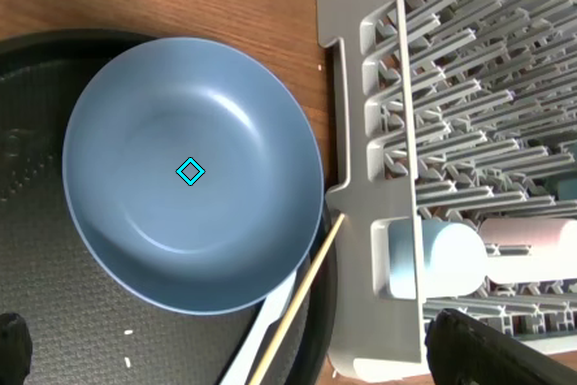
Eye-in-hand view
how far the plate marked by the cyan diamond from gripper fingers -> 26 centimetres
